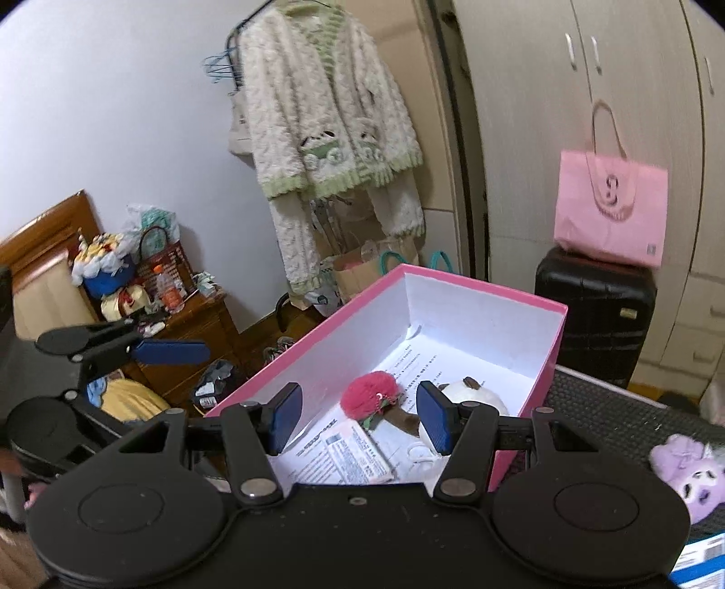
Operator: To bring the black suitcase at pixel (x=610, y=299) to the red pompom, should the robot move it toward the left or the right side of the image?
Robot: Left.
Operator: Imagine the robot picked up the red pompom and placed it at the black suitcase at pixel (x=610, y=299). Would it have moved the object closer to the camera or farther from the camera?
Robot: Farther.
Operator: Judging by the image, which way, down or up, should the black suitcase at pixel (x=610, y=299) go to reach the red pompom?
Robot: Down.
Operator: I need to know whether the red pompom is narrow enough for fingers that open to 0.051m. Is it? Yes or no?
Robot: Yes.
